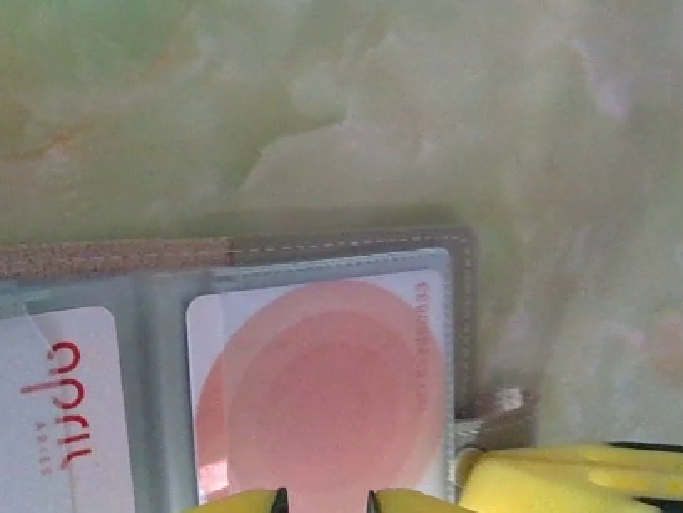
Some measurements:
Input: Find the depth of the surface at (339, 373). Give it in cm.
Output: ~12.5 centimeters
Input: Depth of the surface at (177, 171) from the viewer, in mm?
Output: ~117 millimeters
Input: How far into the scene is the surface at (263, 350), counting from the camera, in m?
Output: ~0.118 meters
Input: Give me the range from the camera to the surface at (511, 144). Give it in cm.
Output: ~16.0 centimeters
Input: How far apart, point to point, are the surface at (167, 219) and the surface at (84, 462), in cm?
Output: ~4.3 centimeters
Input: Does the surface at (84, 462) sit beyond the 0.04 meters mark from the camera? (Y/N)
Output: Y
